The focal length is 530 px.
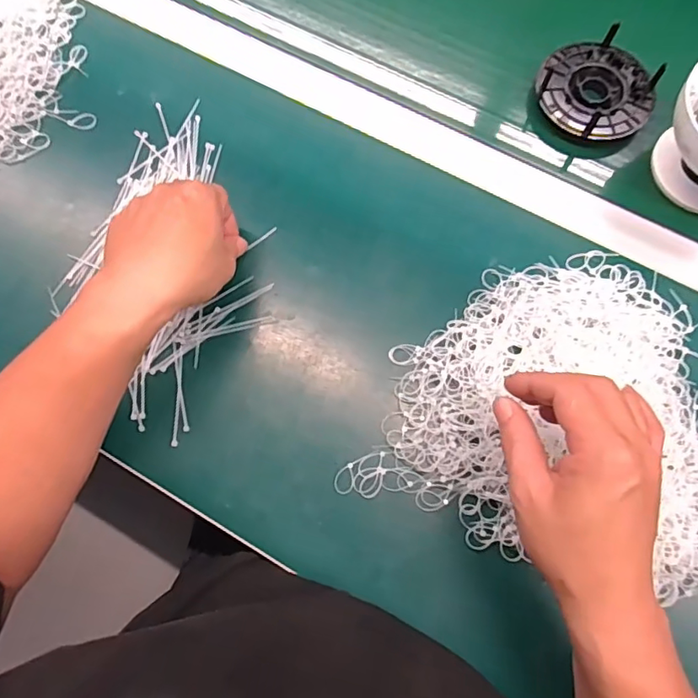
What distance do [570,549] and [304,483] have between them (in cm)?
19.3

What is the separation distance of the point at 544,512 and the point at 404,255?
9.35 inches

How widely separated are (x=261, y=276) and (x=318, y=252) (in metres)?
0.05

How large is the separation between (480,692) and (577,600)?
108 millimetres

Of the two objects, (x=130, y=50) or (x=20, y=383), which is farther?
(x=130, y=50)

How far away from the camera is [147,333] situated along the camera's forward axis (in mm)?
336

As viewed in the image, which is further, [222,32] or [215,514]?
[222,32]

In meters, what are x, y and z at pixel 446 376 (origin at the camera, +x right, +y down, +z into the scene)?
(0.074, 0.021, 0.402)

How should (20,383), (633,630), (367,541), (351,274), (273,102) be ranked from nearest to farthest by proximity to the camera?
(633,630)
(20,383)
(367,541)
(351,274)
(273,102)

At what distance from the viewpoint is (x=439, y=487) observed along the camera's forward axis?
387 mm

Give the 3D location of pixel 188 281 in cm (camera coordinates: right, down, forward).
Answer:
(-10.5, -4.4, 34.4)

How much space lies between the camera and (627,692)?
0.26 m

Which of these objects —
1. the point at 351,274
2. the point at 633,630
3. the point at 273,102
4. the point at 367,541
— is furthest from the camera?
the point at 273,102

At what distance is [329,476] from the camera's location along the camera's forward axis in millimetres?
395

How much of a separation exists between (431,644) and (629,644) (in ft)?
0.42

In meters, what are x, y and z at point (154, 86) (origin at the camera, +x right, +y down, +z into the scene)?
(-0.180, -0.243, 0.489)

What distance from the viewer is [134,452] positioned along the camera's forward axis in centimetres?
39.7

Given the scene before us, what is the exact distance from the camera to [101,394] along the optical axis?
33.4 cm

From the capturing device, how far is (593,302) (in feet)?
1.33

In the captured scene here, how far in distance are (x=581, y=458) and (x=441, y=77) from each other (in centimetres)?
37.8

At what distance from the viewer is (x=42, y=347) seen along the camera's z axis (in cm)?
32.3

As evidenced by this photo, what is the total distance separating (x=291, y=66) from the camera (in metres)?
0.50

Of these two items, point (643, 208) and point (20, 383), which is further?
point (643, 208)
